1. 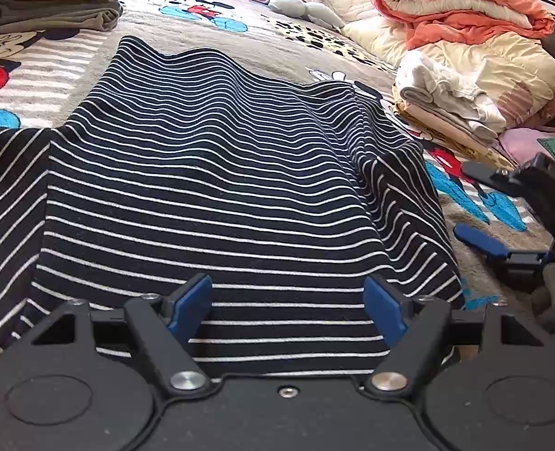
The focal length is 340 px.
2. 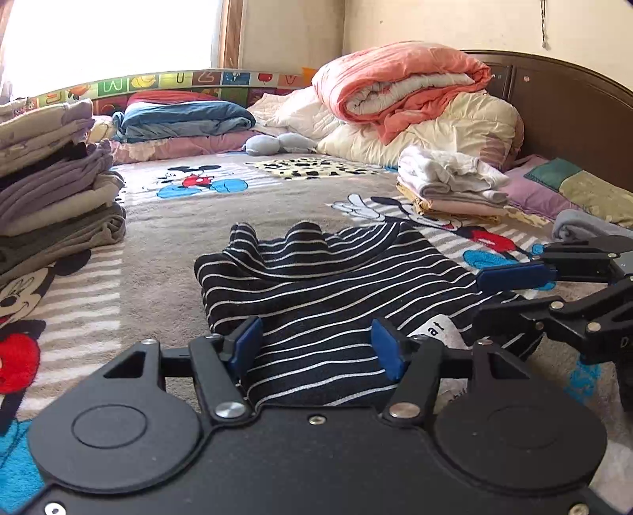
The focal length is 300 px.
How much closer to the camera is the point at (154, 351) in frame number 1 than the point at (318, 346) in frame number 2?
7.5 cm
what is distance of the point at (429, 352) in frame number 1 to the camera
roughly 6.8 cm
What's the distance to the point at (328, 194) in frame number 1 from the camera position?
roughly 24.9 cm
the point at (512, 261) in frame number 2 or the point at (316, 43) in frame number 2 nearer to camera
the point at (512, 261) in frame number 2
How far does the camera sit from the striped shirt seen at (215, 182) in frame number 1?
roughly 21.7 cm
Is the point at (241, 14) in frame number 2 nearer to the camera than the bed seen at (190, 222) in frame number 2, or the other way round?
the bed seen at (190, 222) in frame number 2
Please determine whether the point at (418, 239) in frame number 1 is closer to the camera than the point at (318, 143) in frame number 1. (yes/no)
yes
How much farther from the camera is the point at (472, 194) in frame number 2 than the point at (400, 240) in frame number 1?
25.3 cm
